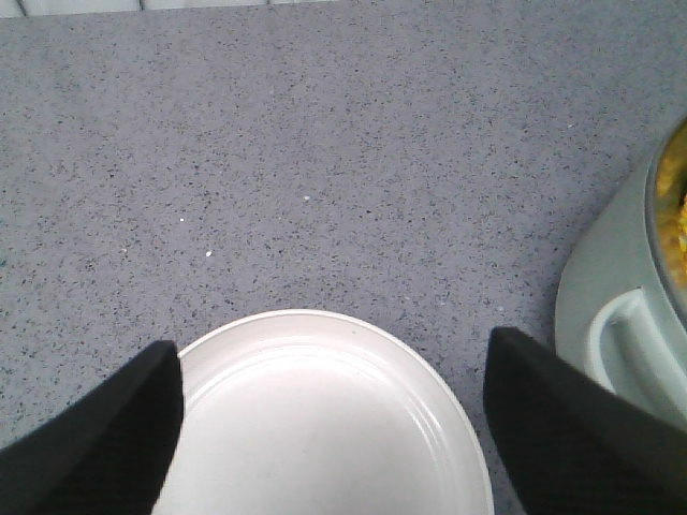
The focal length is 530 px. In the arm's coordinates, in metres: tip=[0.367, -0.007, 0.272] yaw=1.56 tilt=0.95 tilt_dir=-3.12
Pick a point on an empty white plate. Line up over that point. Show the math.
Empty white plate: pixel (323, 430)
Going straight down, the gripper lands at: (337, 491)
Gap right in the picture ~ -0.007 m
Gap up in the picture ~ 0.031 m
Picture right, in the arm's axes = (cos(yaw), sin(yaw)) = (cos(1.56), sin(1.56)) = (0.011, 1.000)
Picture up, in the arm's axes = (-sin(yaw), cos(yaw)) = (-1.000, 0.011)
Move = gap right * picture right + gap up * picture up = -0.007 * (0.011, 1.000) + 0.031 * (-1.000, 0.011) = (-0.031, -0.007) m
Target = tip + move = (0.367, -0.007) + (-0.031, -0.007) = (0.336, -0.014) m
Length of the move = sqrt((-0.031)**2 + (-0.007)**2) = 0.032 m
Already lined up (within 0.02 m)? 0.032 >= 0.02, so no
